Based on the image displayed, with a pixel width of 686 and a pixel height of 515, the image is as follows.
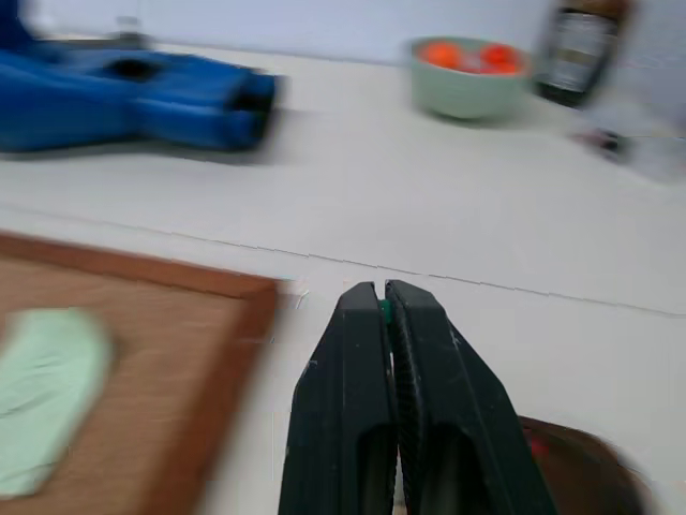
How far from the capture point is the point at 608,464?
165 millimetres

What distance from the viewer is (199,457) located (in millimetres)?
158

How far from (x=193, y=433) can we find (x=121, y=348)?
0.059 m

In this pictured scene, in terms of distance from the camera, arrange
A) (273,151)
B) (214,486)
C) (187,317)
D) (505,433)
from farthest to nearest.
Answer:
1. (273,151)
2. (187,317)
3. (214,486)
4. (505,433)

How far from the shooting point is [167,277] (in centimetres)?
22.8

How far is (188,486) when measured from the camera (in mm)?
150

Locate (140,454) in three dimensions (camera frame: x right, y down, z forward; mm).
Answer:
(-75, 75, 159)

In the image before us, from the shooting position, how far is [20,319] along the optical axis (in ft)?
0.668

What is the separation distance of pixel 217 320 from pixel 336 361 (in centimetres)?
15.2

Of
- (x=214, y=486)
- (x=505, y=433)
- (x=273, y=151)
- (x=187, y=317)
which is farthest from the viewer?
(x=273, y=151)

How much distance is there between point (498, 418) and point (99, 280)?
22.6 cm

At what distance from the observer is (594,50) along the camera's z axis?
18.24 inches

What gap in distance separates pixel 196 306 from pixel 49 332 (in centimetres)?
6.8

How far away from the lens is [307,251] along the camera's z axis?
0.277 m

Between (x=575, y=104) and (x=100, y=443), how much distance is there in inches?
22.43

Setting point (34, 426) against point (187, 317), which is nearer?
point (34, 426)

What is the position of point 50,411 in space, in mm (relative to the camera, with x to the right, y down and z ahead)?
(-117, 62, 170)

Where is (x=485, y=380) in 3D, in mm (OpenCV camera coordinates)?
(24, 20, 68)

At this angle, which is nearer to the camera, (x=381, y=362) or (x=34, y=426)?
(x=381, y=362)

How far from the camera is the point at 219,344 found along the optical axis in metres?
0.198

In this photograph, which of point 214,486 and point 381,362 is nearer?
point 381,362

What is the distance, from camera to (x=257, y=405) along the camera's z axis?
7.54 inches

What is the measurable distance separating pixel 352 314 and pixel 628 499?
15.2cm
